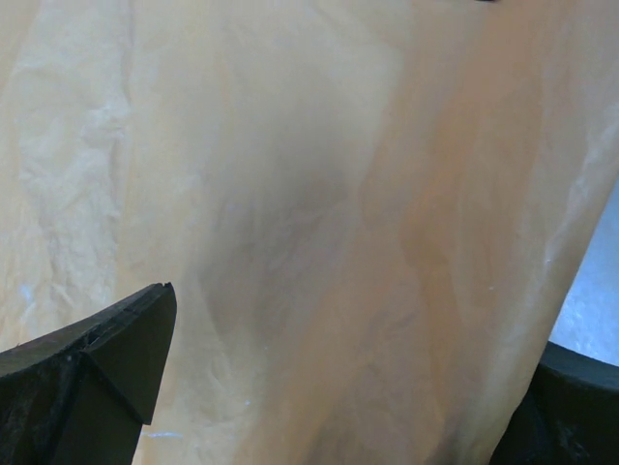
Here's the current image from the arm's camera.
- point 342,132 camera distance: 15.9 cm
- point 44,359 depth estimate: 7.9 cm
- camera-nearest of point 33,211 and point 302,389: point 302,389
- point 497,427 camera distance: 8.9 cm
- nearer item, point 245,26 vs point 614,336: point 614,336
- Euclidean distance point 614,336 to point 245,26: 17.5 cm
